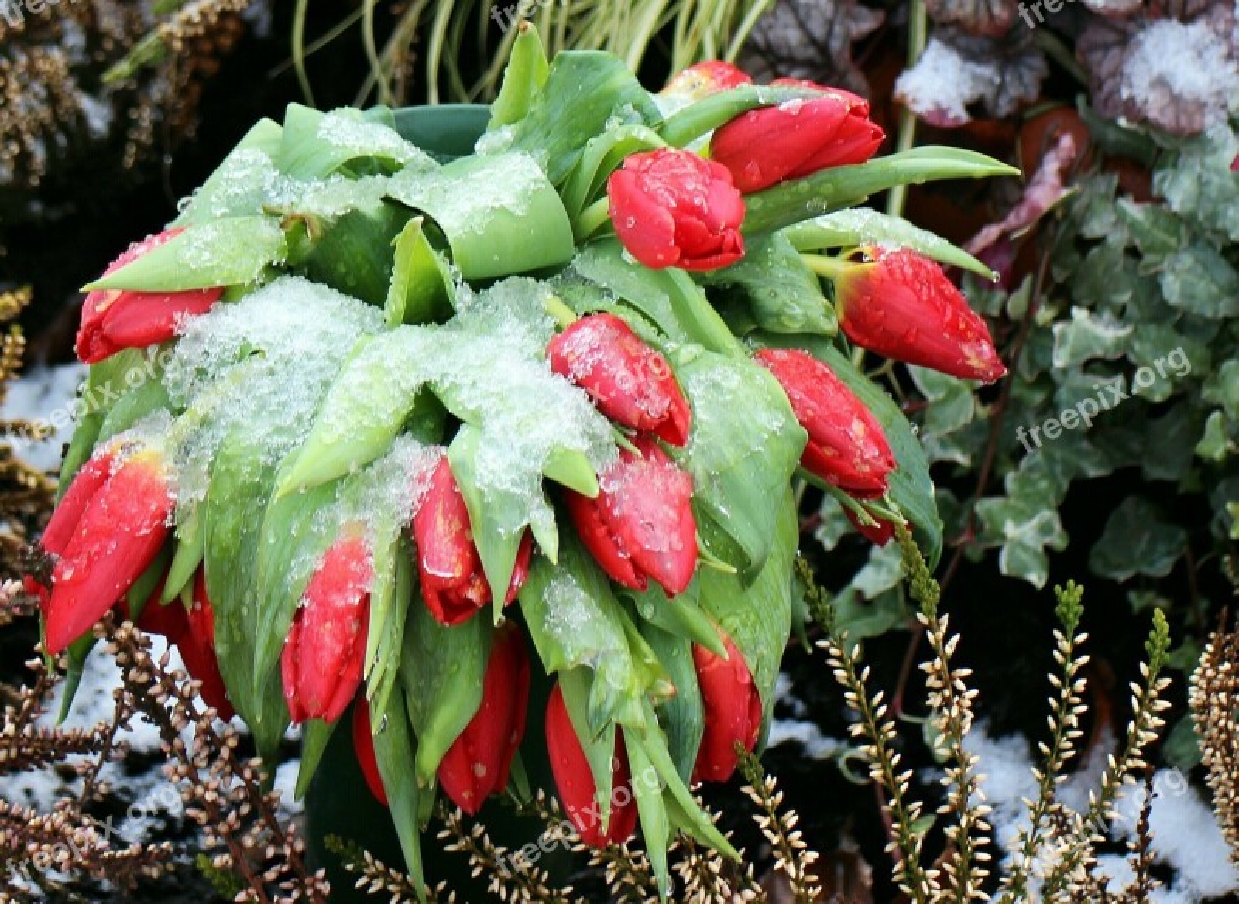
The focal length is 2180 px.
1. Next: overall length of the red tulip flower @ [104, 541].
2.5 in
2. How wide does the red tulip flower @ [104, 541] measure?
1.2 in
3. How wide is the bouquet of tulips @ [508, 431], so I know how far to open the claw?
11.0 in
